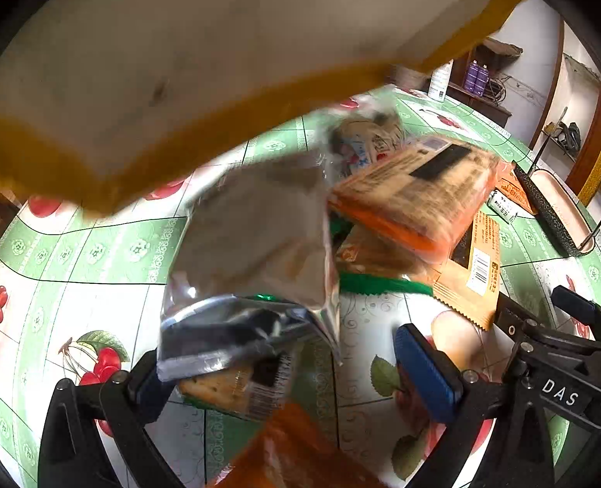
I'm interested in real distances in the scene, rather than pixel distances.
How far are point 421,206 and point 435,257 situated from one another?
0.074 feet

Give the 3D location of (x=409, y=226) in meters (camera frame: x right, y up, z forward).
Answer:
(0.042, 0.007, 0.085)

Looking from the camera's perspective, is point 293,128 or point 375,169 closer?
point 375,169

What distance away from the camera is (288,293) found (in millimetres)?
72

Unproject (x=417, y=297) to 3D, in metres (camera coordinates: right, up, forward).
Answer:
(0.069, -0.031, 0.125)

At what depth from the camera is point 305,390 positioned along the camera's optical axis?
0.094 metres

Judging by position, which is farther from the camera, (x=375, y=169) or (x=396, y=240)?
(x=375, y=169)

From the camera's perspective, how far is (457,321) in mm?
114

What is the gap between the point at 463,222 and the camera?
0.085m

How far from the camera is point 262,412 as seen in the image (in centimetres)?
7.1

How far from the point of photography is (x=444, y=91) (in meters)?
0.428

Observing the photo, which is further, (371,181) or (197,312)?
(371,181)

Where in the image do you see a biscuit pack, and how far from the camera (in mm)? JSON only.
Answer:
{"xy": [239, 386], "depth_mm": 75}

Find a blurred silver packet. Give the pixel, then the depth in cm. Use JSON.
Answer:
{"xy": [254, 246], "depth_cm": 8.1}

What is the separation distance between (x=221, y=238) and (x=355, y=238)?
6.6 cm

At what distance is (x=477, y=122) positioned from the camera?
0.365 meters

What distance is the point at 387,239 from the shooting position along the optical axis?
0.306 feet

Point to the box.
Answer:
(181, 91)

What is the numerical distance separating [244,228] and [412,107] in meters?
0.438

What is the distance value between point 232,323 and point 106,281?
12.8 cm
